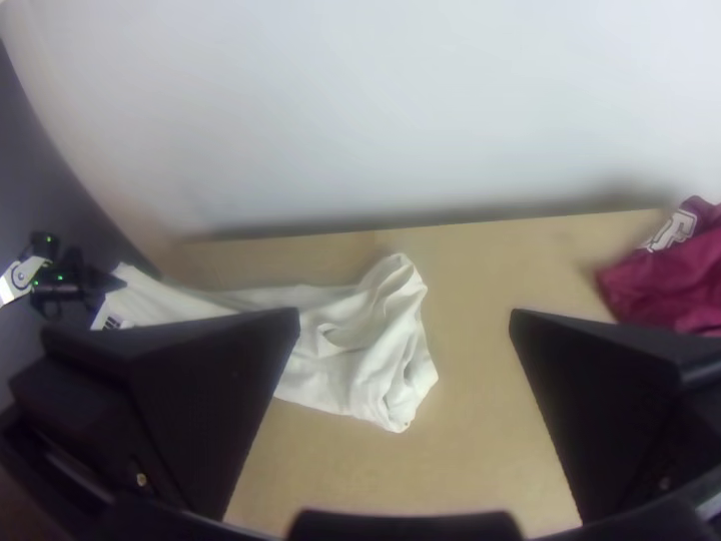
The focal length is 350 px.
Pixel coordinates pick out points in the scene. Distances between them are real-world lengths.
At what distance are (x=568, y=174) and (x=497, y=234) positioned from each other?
0.187 meters

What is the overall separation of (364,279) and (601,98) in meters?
0.433

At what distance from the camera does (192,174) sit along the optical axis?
803 mm

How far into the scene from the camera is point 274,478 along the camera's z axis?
0.361 m

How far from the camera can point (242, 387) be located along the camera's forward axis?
0.079 m

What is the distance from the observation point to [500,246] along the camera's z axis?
0.433 meters

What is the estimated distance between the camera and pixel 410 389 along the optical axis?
12.80 inches

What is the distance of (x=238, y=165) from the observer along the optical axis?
71.5 cm

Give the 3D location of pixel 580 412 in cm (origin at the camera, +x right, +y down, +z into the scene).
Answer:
(4.9, 3.5, 6.3)

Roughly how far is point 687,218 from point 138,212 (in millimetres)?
1557

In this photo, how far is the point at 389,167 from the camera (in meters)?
0.593

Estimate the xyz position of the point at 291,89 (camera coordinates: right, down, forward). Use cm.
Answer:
(-12.4, -29.8, 51.4)

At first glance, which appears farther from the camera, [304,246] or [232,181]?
[232,181]

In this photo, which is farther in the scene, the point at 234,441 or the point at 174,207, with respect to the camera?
the point at 174,207

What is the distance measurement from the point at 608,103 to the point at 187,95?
77.2 centimetres

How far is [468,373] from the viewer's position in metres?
0.350
